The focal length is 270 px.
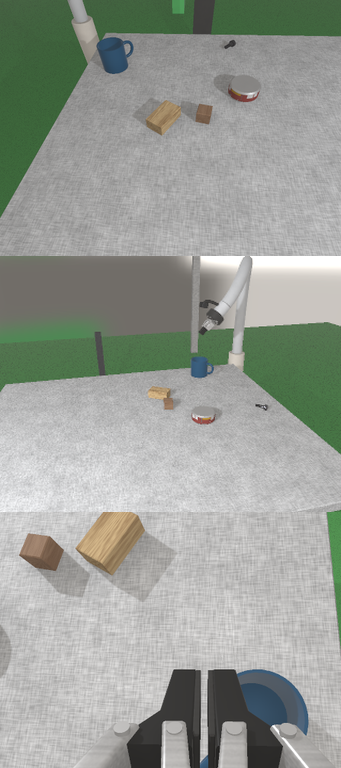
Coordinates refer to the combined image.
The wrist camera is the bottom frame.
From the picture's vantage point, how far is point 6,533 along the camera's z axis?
46.5cm

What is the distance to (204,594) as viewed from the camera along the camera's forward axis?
0.359 m

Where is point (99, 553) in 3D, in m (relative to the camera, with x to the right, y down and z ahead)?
(-0.092, -0.114, 0.372)

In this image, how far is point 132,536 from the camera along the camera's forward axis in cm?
39.0

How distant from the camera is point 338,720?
28.2cm

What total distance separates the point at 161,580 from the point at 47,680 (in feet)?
0.663

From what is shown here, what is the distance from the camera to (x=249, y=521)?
37.5cm

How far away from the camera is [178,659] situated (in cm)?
34.3

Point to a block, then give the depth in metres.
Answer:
(110, 538), 0.375 metres

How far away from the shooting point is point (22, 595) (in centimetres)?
42.4

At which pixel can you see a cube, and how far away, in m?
(41, 552), 0.392 m

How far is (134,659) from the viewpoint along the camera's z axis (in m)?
0.357

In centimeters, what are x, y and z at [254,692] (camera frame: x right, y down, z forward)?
(9.9, 6.1, 30.7)
